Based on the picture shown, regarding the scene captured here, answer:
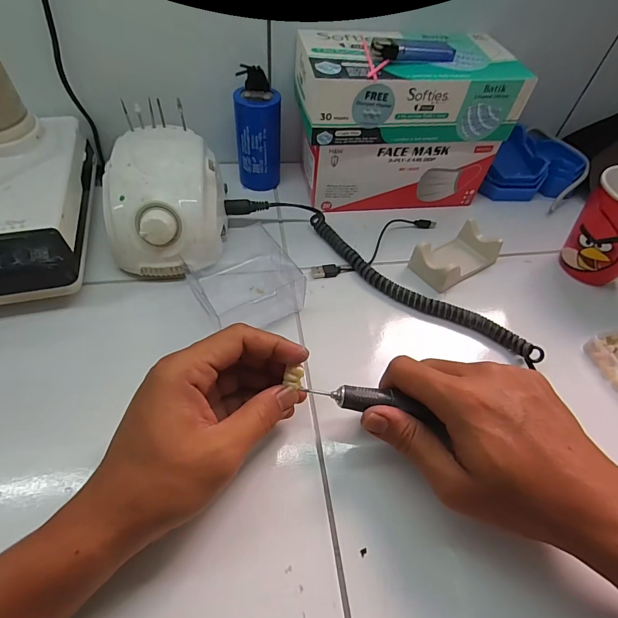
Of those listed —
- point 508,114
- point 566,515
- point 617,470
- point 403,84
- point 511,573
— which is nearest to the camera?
point 566,515

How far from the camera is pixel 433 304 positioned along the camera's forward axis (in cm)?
35.0

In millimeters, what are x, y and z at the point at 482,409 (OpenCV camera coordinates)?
(99, 57, 213)

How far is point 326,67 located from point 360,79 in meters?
0.034

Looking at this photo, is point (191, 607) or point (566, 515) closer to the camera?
point (566, 515)

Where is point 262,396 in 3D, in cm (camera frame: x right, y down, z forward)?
(-3.0, 5.7, 24.4)

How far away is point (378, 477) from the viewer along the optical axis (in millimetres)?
264

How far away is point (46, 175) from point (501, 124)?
43.7cm

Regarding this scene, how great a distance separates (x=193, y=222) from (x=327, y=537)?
27.2cm

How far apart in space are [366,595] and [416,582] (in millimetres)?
33

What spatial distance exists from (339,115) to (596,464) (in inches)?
12.78

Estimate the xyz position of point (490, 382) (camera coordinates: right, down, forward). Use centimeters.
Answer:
(10.9, 4.4, 22.5)

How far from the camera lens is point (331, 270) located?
37.7 centimetres

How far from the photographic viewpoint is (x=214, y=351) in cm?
22.8

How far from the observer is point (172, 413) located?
0.672 ft

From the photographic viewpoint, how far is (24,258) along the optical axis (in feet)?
0.952

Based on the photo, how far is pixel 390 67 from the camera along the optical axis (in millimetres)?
338

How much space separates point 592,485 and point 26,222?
1.374 ft

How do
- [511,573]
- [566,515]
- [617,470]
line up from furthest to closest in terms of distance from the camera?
[511,573]
[617,470]
[566,515]

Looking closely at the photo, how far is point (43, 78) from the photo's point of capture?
15.95 inches

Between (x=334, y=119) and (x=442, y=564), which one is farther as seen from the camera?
(x=334, y=119)

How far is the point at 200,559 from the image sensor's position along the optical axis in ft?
0.746

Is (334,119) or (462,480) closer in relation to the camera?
(462,480)
